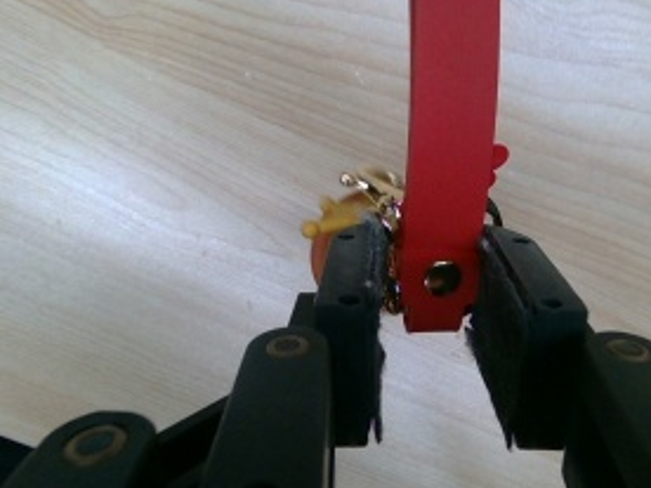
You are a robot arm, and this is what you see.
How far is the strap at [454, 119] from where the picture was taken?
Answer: 87 mm
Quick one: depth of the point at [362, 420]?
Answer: 82 mm
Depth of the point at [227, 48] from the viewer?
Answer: 216 mm
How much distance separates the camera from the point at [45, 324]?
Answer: 243 mm
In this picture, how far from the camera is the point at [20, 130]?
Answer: 228 mm
